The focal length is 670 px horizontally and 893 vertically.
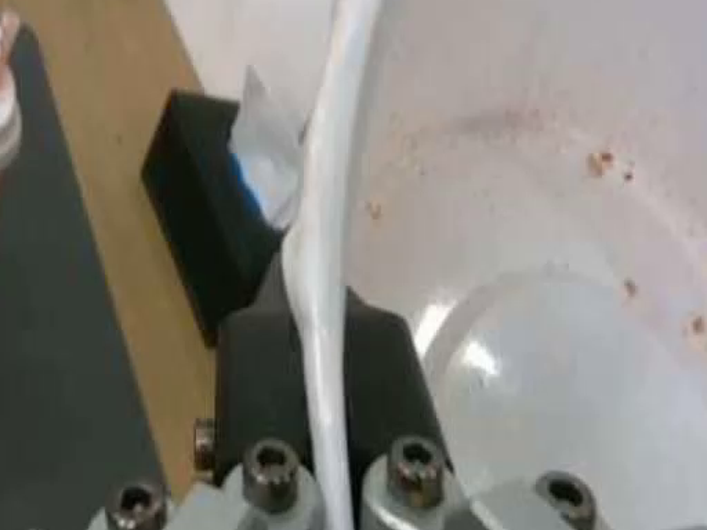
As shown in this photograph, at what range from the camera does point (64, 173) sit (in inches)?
26.72

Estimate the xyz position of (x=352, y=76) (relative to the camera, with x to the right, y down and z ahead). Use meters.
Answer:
(-0.001, -0.026, 0.125)

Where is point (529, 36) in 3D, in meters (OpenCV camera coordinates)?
(0.049, -0.049, 0.205)

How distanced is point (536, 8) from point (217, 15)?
2.675 feet

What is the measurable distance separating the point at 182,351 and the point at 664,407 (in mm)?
513

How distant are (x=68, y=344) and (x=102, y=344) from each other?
0.107 ft

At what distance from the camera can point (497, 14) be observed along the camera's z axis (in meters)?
0.197

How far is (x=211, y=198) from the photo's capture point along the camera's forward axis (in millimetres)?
674

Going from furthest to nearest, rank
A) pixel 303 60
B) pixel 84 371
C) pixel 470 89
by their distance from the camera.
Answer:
pixel 303 60, pixel 84 371, pixel 470 89

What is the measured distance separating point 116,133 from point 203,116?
129 millimetres

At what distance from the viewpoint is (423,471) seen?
3.85 inches

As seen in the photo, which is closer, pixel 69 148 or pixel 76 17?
pixel 69 148

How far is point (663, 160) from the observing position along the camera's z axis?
22.7 centimetres

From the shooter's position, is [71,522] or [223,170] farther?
[223,170]

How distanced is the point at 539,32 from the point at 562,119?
0.024 meters

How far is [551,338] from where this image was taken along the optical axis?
0.214 m

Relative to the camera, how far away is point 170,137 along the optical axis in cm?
71.6

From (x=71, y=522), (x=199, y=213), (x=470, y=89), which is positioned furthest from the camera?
(x=199, y=213)

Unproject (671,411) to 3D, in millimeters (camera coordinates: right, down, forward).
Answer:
(95, 34, 221)

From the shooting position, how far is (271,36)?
2.856 ft

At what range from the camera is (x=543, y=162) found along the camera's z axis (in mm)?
219

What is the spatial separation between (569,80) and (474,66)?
3.4 centimetres

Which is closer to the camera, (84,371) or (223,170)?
(84,371)
